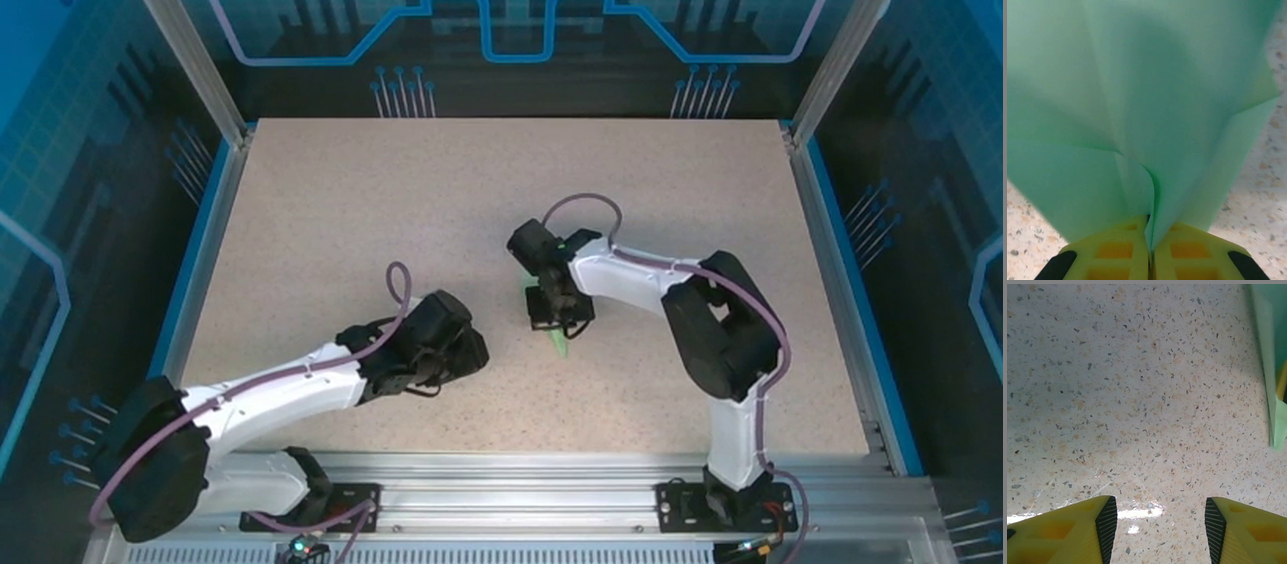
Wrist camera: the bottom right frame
1. does the gripper need to shift left to line up with the paper plane at x=1280, y=354
(Y/N)
N.
2. Tell me how much farther the gripper must advance to line up with the paper plane at x=1280, y=354. (Unit: inches) Tell me briefly.
Close to 6 inches.
3. In the image seen by the wrist camera, must the arm shift upward or downward to aim at the paper plane at x=1280, y=354? Tell me briefly.
Up from the camera's view.
